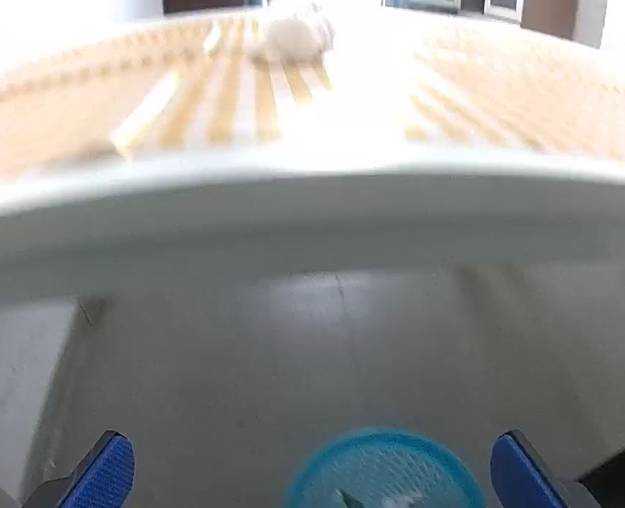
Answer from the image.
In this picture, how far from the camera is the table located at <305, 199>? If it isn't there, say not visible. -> The table located at <305, 199> sits 160 mm from the camera.
